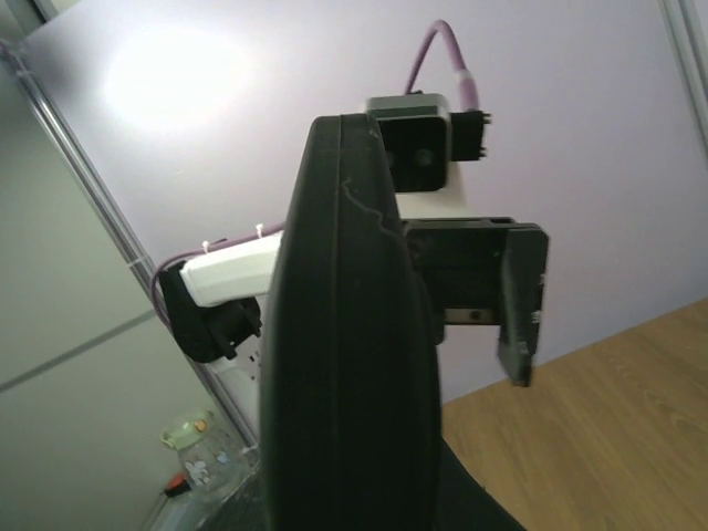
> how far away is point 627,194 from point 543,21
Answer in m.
About 0.33 m, straight-line.
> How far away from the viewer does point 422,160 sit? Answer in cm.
Close to 21 cm.
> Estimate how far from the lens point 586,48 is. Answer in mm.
The camera is 706 mm from point 586,48.
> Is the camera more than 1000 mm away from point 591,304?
no
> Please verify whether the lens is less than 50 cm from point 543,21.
no
